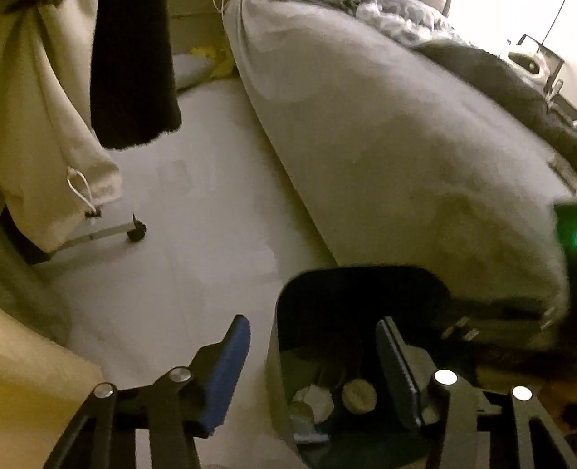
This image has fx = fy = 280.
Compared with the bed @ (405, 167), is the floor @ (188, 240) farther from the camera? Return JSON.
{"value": true}
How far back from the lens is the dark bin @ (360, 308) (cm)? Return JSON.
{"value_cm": 38.8}
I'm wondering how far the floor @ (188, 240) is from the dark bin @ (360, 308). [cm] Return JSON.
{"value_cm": 41.3}
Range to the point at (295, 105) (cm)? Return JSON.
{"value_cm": 59.5}
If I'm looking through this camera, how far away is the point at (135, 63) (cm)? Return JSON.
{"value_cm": 27.6}
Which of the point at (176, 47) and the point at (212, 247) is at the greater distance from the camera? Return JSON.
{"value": "point at (176, 47)"}
